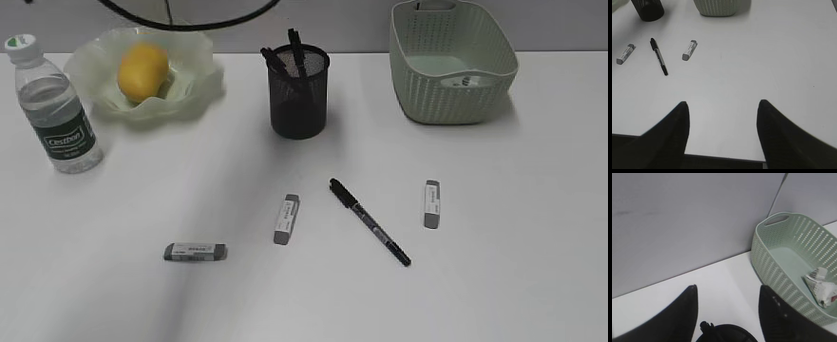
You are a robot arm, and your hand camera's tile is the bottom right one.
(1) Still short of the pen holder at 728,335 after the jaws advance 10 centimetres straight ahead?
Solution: No
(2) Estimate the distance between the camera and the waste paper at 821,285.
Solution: 33.4 centimetres
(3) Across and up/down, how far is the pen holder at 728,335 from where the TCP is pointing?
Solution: Right by 0.1 centimetres, down by 9.3 centimetres
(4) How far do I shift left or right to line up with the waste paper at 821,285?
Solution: Right by 18.1 centimetres
